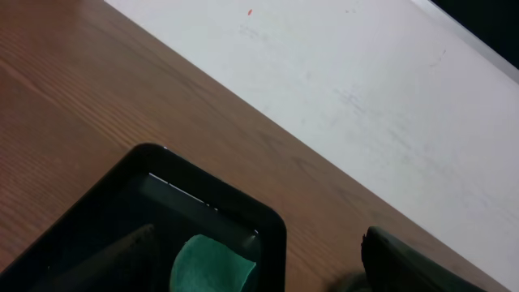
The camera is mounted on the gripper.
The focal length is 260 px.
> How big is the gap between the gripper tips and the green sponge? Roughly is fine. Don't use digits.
Six inches.
